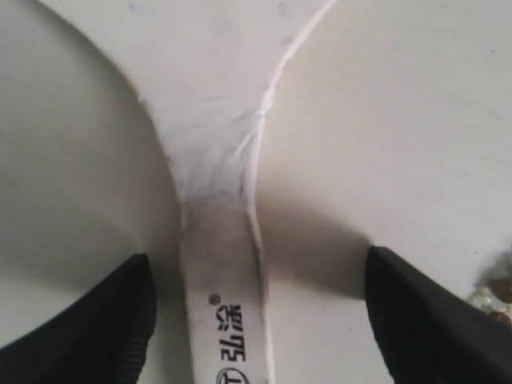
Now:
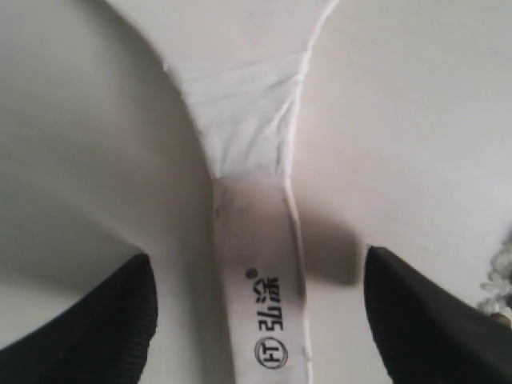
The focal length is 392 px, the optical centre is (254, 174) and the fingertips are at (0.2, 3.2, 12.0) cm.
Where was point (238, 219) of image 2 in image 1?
[203, 243]
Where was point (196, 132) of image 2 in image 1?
[165, 158]
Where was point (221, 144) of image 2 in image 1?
[187, 170]
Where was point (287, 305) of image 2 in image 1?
[249, 334]
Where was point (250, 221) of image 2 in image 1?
[214, 246]
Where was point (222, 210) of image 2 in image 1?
[188, 234]
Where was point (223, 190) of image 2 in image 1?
[189, 213]
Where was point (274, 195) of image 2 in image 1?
[237, 221]
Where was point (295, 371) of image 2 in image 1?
out of view
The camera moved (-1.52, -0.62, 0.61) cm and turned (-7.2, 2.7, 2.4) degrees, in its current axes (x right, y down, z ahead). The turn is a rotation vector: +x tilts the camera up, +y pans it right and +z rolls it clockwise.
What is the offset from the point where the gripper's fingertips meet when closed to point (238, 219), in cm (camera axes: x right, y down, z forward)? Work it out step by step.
In image 1: (203, 243)
Lens distortion: small
Without the rotation = (203, 243) rotated by (7.2, -2.7, -2.4) degrees = (187, 196)
Shift in x = 187 − 238 = -51 px
Pixels from centre = 187 − 254 = -67 px
Depth = (focal length × move right − pixels from centre × move ahead) / shift = (392 × (-1.52) − (-67) × 0.61) / (-51) = (-595.84 − (-40.87)) / (-51) = -554.97 / (-51) = 10.9 cm
Right of the camera = (x − centre x) × depth / focal length = (238 − 254) × 10.9 / 392 = -0.4 cm
Down from the camera = (y − centre y) × depth / focal length = (219 − 174) × 10.9 / 392 = 1.3 cm
Offset = (right, down, depth) − fingertips = (-0.4, 1.3, 10.9) − (0.2, 3.2, 12.0) = (-0.6, -1.9, -1.1) cm
Between the fingers? no
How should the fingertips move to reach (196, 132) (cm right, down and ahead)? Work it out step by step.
In image 1: (165, 158)
Lens distortion: small
Without the rotation = (165, 158) rotated by (7.2, -2.7, -2.4) degrees = (142, 112)
Shift in x = 142 − 196 = -54 px
Pixels from centre = 142 − 254 = -112 px
Depth = (focal length × move right − pixels from centre × move ahead) / shift = (392 × (-1.52) − (-112) × 0.61) / (-54) = (-595.84 − (-68.32)) / (-54) = -527.52 / (-54) = 9.8 cm
Right of the camera = (x − centre x) × depth / focal length = (196 − 254) × 9.8 / 392 = -1.5 cm
Down from the camera = (y − centre y) × depth / focal length = (132 − 174) × 9.8 / 392 = -1.1 cm
Offset = (right, down, depth) − fingertips = (-1.5, -1.1, 9.8) − (0.2, 3.2, 12.0) = (-1.7, -4.3, -2.2) cm
Between the fingers? no
